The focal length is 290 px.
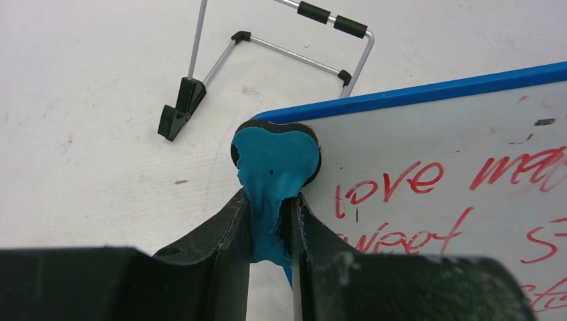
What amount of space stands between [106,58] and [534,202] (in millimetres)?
412

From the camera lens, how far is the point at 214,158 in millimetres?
303

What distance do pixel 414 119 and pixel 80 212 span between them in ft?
0.967

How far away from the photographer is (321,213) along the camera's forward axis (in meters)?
0.163

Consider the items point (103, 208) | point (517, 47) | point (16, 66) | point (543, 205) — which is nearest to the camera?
point (543, 205)

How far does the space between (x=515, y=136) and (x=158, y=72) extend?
34.1 cm

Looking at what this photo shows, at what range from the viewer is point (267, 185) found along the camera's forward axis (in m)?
0.124

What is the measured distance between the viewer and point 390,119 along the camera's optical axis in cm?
12.7

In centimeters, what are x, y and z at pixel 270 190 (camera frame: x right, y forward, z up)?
(-0.5, 12.4, -1.1)

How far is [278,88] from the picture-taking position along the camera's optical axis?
34.5 cm

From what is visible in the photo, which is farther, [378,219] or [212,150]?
[212,150]

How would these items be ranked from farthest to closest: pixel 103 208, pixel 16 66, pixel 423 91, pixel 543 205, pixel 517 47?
1. pixel 517 47
2. pixel 16 66
3. pixel 103 208
4. pixel 543 205
5. pixel 423 91

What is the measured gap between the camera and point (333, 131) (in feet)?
0.442

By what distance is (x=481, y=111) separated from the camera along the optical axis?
0.389ft

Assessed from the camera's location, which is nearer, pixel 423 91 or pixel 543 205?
pixel 423 91

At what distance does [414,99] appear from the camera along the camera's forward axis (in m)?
0.121

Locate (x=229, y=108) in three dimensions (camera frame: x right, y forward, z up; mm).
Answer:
(-59, 328, 63)

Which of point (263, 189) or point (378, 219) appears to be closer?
point (263, 189)

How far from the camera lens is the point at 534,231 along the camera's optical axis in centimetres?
14.9

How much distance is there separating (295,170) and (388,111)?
0.048m

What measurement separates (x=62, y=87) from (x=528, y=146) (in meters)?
0.410

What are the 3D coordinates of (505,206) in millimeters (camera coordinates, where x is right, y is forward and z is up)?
(113, 144, -21)
